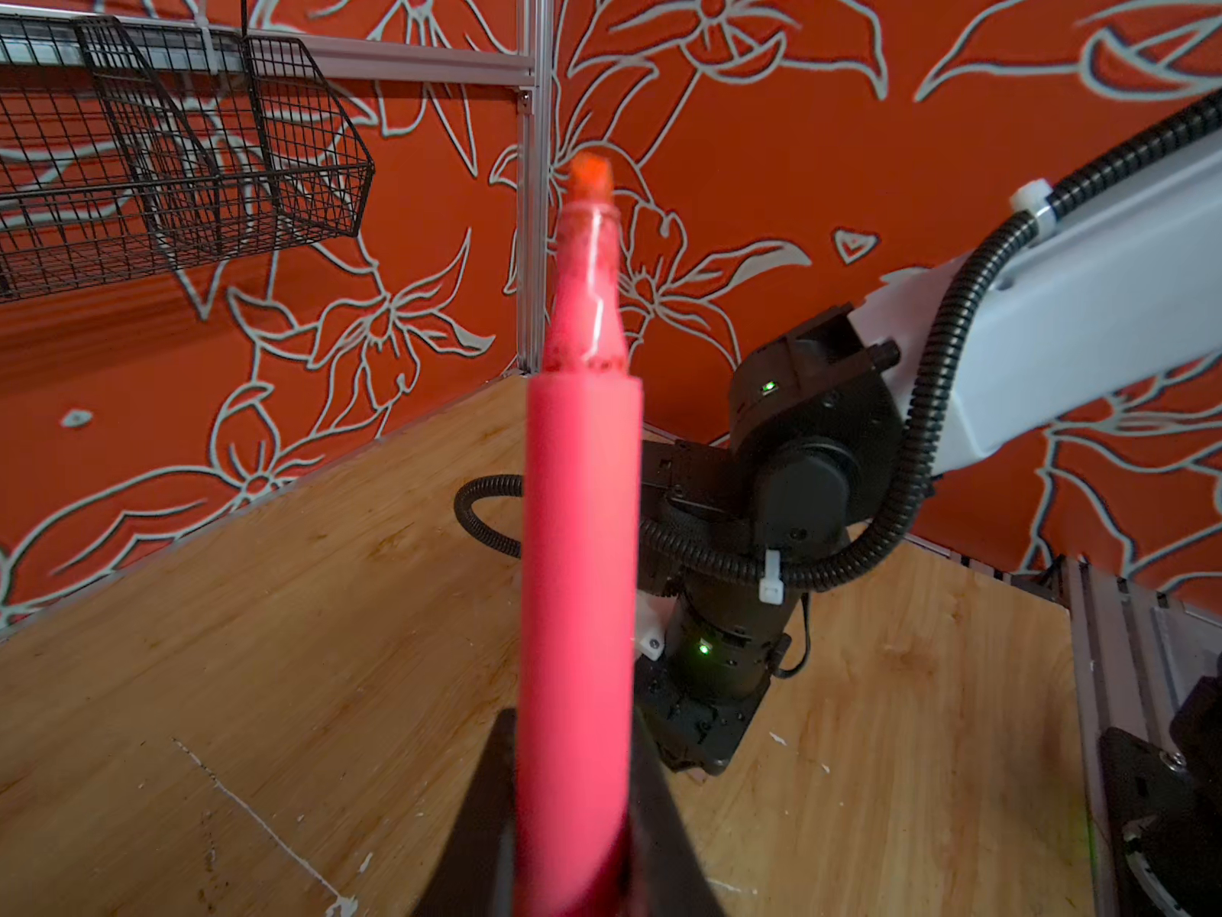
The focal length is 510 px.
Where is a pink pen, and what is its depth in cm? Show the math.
Position in the image: (583, 422)
Edges: (524, 534), (637, 538)
Size in the image = sqrt((637 - 524)^2 + (538 - 534)^2) = 113 px
Actual size ≈ 1.4 cm
Depth = focal length * actual size / size in the image = 510 * 1.4 / 113 = 6.3 cm
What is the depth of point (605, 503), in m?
0.062
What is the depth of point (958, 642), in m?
0.451
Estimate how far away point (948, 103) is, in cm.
46.8
